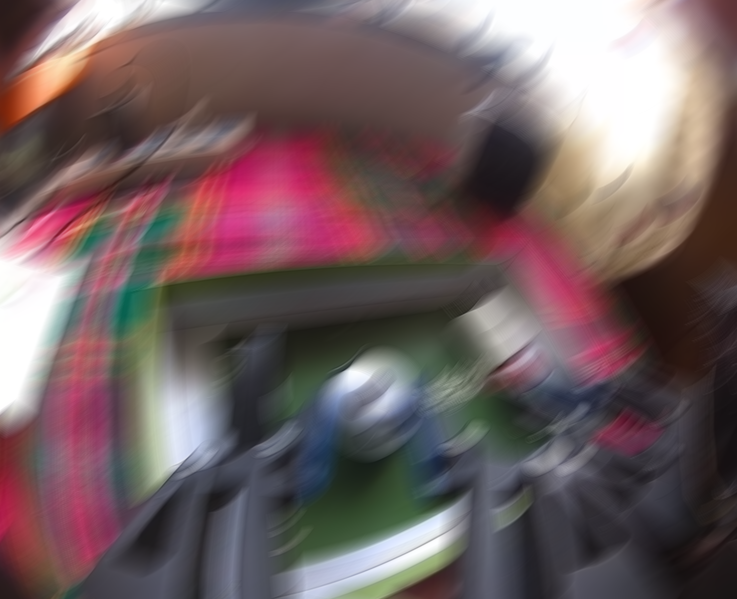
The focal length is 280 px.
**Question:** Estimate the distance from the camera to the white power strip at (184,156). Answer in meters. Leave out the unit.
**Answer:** 0.217

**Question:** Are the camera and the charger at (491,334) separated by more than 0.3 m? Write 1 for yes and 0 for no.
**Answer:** 0

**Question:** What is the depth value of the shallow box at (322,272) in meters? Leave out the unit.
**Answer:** 0.146

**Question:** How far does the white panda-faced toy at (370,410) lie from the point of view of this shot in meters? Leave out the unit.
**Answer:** 0.108

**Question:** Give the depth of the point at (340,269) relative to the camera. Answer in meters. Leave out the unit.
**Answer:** 0.149

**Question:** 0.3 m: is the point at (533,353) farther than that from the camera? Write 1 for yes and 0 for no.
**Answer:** 0

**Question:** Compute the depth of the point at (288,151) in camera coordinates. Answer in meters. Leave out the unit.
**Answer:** 0.293

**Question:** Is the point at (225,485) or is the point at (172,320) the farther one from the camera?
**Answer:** point at (172,320)

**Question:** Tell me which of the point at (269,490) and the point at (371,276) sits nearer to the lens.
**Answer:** point at (269,490)

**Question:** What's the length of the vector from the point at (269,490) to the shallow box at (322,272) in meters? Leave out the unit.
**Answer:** 0.110

